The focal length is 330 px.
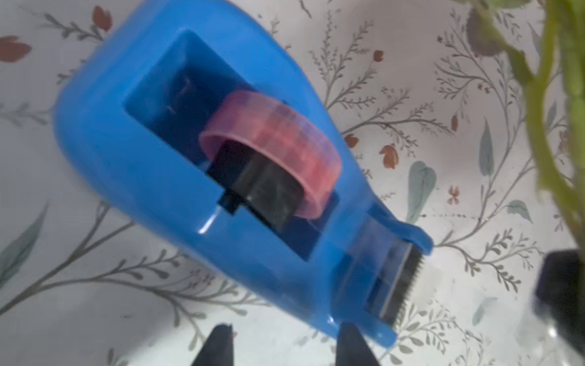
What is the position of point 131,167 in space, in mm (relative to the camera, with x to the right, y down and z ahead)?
(-33, -3, 67)

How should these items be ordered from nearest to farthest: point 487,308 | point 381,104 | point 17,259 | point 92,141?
point 92,141 → point 17,259 → point 381,104 → point 487,308

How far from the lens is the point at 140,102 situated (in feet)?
0.23

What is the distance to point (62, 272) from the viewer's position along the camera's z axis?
0.330 feet

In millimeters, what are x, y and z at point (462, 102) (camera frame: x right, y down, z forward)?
(97, -44, 186)

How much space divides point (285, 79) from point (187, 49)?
2.5cm

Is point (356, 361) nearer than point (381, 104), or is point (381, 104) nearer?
point (356, 361)

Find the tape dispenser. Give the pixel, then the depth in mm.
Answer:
[99, 147], 64 mm

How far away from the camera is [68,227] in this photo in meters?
0.10

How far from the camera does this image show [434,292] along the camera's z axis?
0.17 m

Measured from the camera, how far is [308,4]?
0.455ft

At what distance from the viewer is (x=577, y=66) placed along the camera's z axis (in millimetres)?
72

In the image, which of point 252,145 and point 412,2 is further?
point 412,2

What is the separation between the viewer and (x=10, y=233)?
3.73 inches

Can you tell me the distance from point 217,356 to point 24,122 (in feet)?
0.27

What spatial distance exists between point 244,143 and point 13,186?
7.1cm

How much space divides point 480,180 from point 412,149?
5.7 centimetres

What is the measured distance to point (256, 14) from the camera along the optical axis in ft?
0.42
